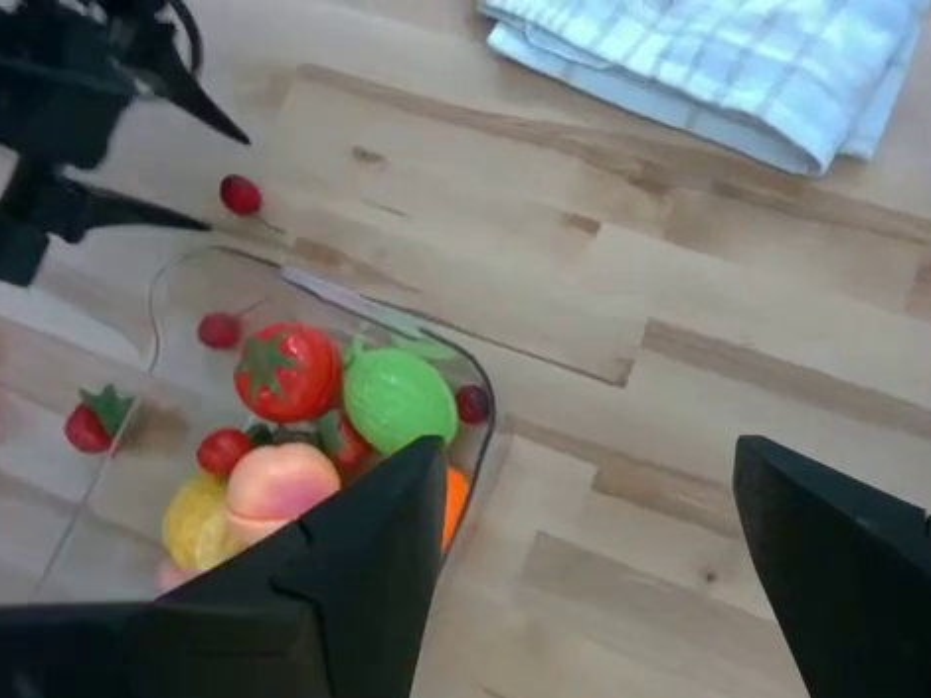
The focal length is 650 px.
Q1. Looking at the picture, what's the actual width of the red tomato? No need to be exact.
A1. Close to 5 centimetres.

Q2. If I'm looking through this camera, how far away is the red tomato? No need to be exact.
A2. The camera is 33 centimetres from the red tomato.

